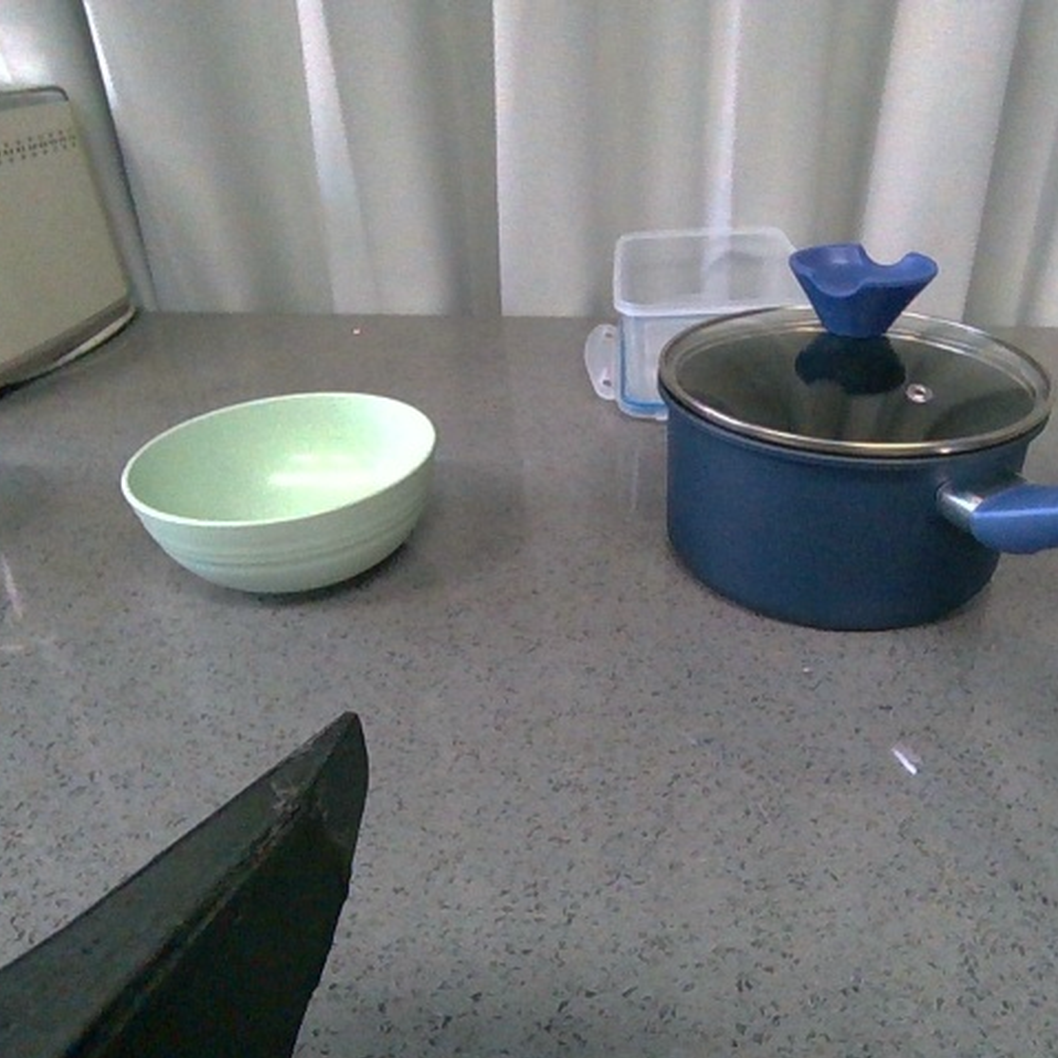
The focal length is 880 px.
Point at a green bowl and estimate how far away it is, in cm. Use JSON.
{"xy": [272, 495], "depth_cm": 44.9}
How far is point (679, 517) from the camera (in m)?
0.408
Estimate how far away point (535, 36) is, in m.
0.645
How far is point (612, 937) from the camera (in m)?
0.253
